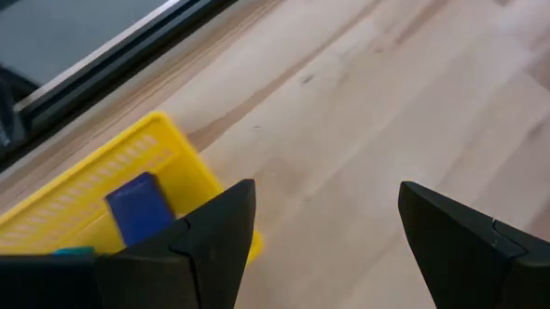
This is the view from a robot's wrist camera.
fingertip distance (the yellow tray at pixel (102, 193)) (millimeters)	181
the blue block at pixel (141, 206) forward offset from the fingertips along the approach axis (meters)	0.079
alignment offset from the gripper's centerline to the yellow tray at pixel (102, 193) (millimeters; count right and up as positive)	[-150, -47]
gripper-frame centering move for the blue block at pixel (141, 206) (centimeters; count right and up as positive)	[-11.8, -5.1]
